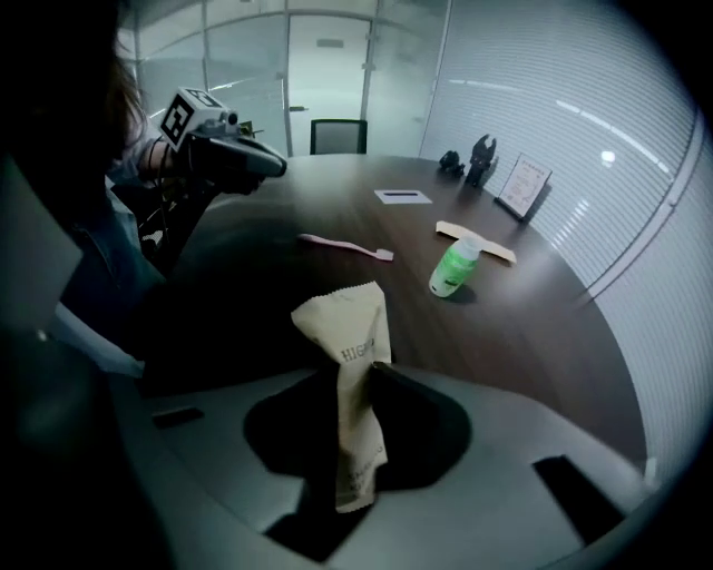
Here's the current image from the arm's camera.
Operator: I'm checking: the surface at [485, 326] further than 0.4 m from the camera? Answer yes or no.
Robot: no
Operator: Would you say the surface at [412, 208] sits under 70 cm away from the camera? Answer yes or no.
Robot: yes
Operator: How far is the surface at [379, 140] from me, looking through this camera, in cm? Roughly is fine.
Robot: That's 155 cm.
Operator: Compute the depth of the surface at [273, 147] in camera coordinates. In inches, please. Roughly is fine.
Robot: The camera is 69 in from the surface at [273, 147].
